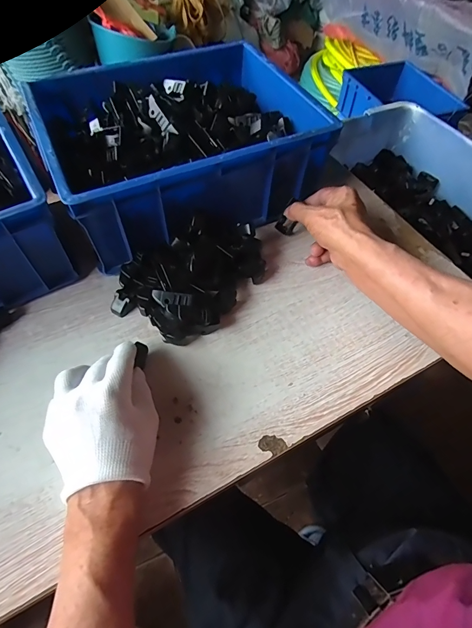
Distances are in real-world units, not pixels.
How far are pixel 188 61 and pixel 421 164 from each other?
611 millimetres

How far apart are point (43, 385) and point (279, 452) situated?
0.850 ft

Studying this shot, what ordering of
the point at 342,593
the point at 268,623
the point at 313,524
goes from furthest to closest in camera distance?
the point at 313,524 > the point at 268,623 > the point at 342,593

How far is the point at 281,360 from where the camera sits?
40.2 centimetres

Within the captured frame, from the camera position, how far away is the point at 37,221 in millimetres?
362

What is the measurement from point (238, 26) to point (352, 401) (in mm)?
2228

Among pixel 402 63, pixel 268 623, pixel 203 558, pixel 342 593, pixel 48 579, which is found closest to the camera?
pixel 48 579

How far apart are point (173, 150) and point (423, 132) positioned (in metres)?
0.679

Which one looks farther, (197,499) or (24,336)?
(24,336)

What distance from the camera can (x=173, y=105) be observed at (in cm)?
46.2

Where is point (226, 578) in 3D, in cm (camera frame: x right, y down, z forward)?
(-1.1, 31.8, 42.8)

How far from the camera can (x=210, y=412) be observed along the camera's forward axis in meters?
0.370

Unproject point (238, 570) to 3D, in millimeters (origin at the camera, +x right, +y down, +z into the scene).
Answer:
(3, 309, 427)

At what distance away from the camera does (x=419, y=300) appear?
1.099 feet

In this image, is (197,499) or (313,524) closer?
(197,499)

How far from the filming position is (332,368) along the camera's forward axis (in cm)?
39.9

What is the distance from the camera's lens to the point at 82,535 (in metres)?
0.271

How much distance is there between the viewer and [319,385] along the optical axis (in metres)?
0.388

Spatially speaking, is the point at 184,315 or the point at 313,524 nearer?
the point at 184,315

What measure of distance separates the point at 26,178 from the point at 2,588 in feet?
1.218

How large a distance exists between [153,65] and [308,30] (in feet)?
7.439

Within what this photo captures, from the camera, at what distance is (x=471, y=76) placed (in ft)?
3.459

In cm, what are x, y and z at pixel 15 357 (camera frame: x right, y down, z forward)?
(-24.6, 4.9, 39.7)
